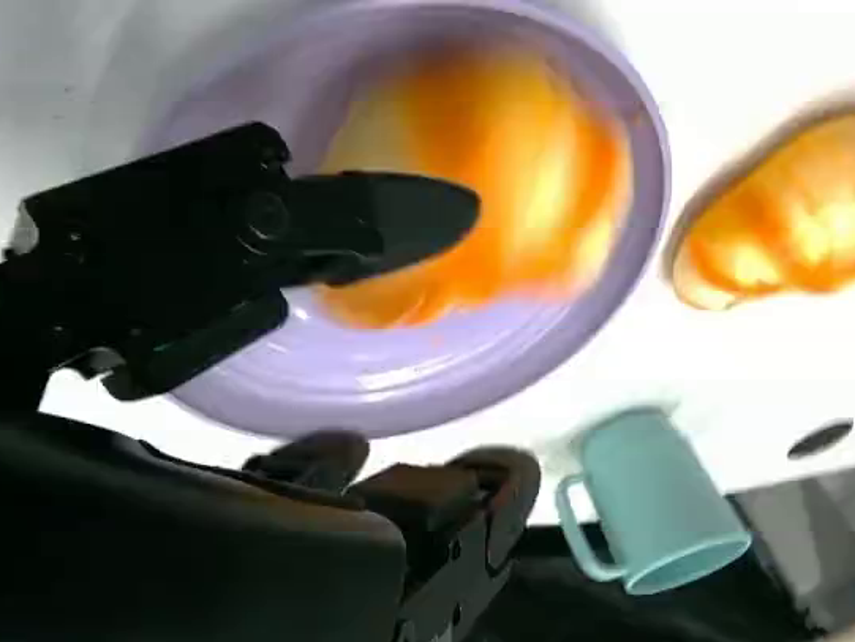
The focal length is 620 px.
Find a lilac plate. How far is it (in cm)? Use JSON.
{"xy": [315, 375], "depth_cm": 26.3}
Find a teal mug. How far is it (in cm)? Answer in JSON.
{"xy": [674, 530], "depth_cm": 34.2}
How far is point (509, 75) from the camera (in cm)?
16.9
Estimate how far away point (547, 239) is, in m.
0.192
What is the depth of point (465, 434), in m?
0.357
